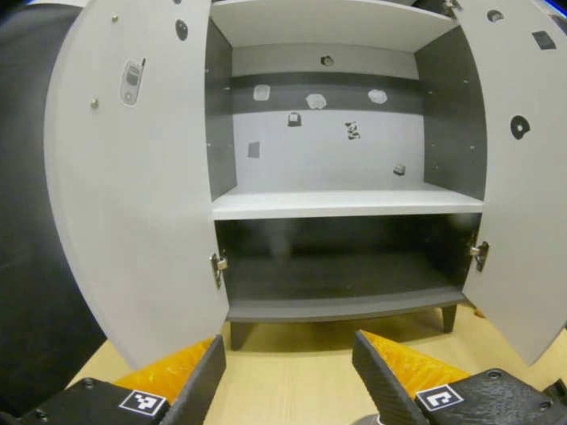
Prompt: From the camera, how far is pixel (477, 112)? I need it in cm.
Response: 32.8 cm.

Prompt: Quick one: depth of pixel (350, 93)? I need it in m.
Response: 0.550 m.

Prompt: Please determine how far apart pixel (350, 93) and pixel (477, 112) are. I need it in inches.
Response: 12.3 in.

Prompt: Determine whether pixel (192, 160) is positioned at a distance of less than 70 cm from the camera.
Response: Yes.

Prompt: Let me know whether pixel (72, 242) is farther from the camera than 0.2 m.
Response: No.

